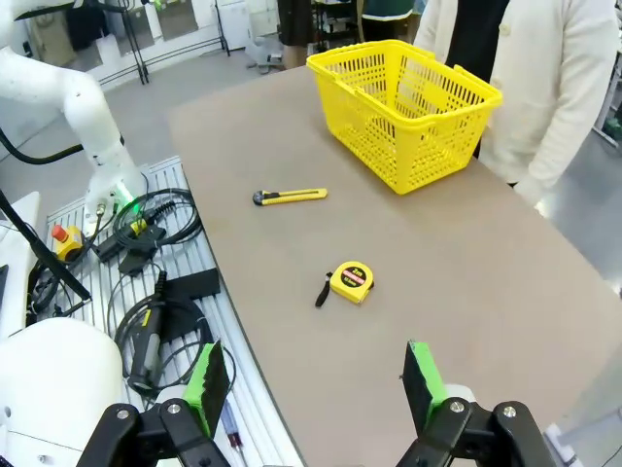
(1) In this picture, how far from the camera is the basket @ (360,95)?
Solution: ~56.1 cm.
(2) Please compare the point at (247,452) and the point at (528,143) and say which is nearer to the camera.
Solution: The point at (247,452).
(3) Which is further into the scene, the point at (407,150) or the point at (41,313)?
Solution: The point at (41,313).
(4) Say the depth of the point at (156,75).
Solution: ~375.4 cm.
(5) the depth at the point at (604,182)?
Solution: ~195.8 cm.
